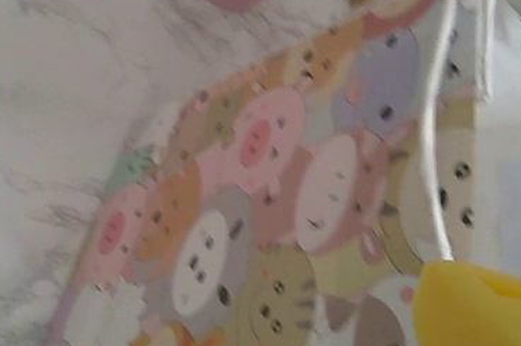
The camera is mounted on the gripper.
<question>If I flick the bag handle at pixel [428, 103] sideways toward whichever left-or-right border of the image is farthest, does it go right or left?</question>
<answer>Left</answer>
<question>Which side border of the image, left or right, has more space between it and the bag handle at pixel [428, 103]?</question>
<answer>Left</answer>
